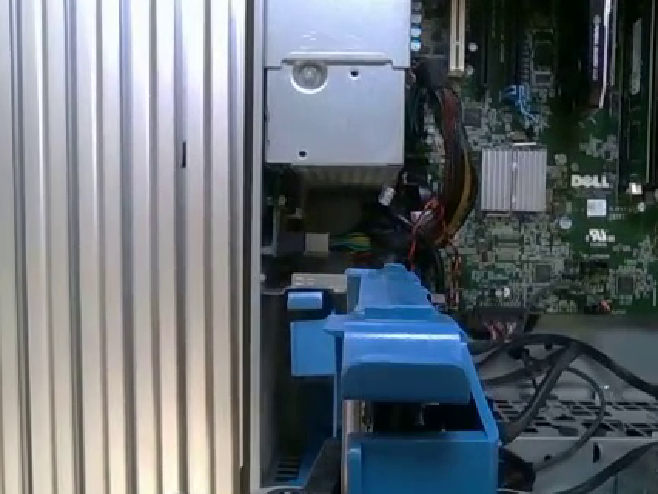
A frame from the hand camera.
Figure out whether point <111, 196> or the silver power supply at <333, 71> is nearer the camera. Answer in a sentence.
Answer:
For the silver power supply at <333, 71> versus point <111, 196>, closer to the camera is the silver power supply at <333, 71>.
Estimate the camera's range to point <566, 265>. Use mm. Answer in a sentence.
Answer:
Along the camera's viewing axis, point <566, 265> is 416 mm out.
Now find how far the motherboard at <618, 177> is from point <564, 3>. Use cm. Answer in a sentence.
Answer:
Point <564, 3> and the motherboard at <618, 177> are 12.1 cm apart.
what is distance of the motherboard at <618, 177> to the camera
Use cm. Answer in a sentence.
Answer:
The motherboard at <618, 177> sits 41.5 cm from the camera.
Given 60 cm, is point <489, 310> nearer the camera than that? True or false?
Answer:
True
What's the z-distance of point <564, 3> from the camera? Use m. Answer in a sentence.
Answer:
Point <564, 3> is at a depth of 0.405 m.
